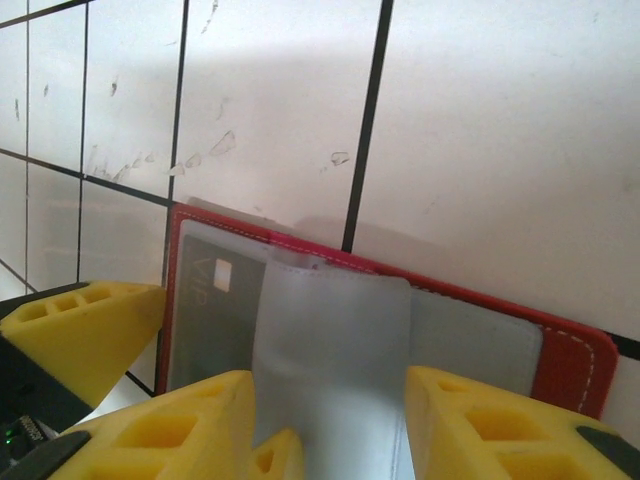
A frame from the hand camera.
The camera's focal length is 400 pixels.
[request] What's the forward offset of the lifted sleeve at 341,350 from the fingertips along the tool axis, in centimetres?
[reply] 1.6
[request] Relative to the gripper, how far over to the left or right is the lifted sleeve at 341,350, in centimetres?
[reply] right 0.4
